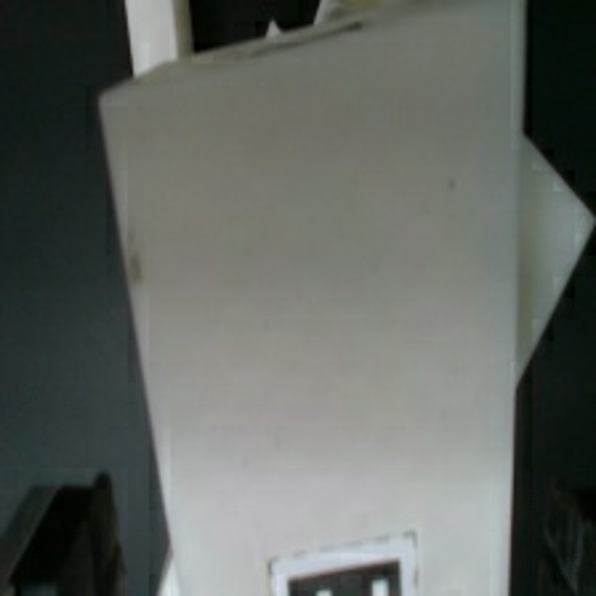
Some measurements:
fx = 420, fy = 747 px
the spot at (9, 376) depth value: 23.4 cm
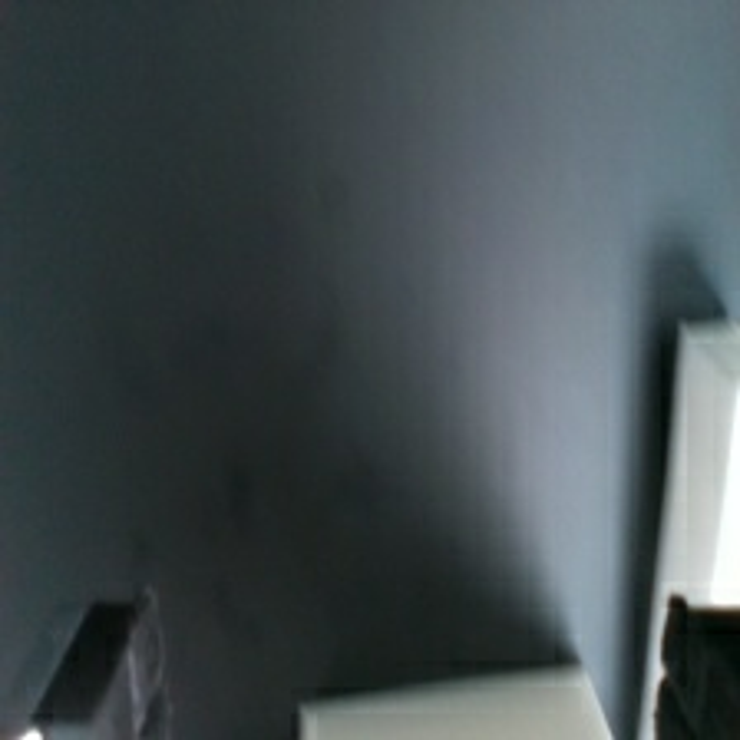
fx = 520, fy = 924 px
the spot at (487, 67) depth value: 16.8 cm
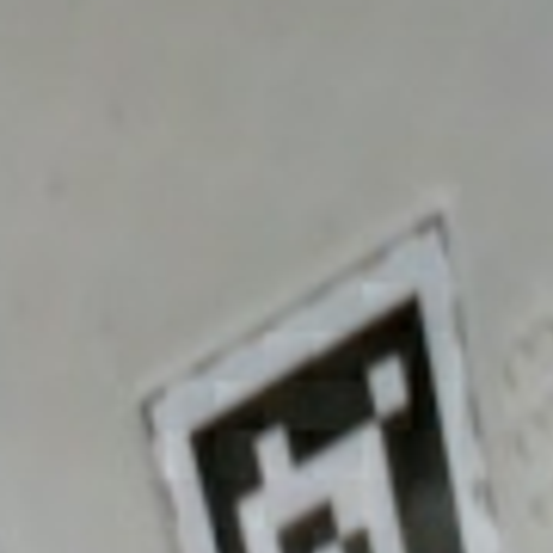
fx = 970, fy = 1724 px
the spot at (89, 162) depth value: 7.4 cm
